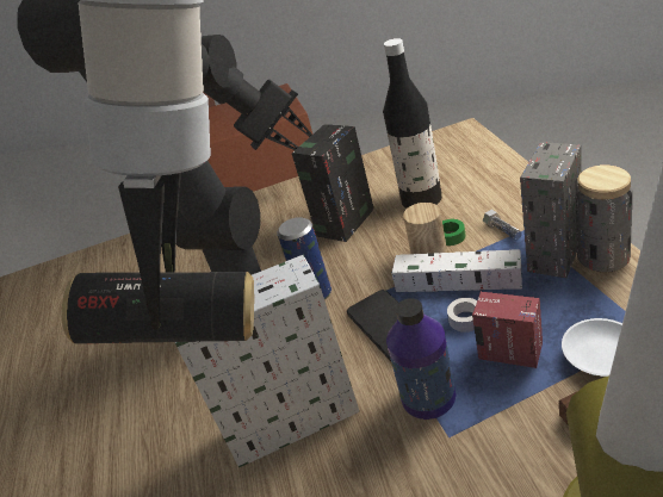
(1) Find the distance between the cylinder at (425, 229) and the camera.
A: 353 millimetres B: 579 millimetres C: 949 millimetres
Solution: C
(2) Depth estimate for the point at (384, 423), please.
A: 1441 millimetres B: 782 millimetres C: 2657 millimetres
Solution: B
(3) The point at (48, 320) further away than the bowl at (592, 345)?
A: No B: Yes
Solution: B
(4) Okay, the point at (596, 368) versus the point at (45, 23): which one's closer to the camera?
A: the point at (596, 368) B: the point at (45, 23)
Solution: B
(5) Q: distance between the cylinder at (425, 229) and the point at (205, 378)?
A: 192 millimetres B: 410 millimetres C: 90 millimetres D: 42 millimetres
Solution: B
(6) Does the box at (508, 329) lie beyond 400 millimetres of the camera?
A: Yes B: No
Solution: A
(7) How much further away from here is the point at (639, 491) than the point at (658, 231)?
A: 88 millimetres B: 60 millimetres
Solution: A
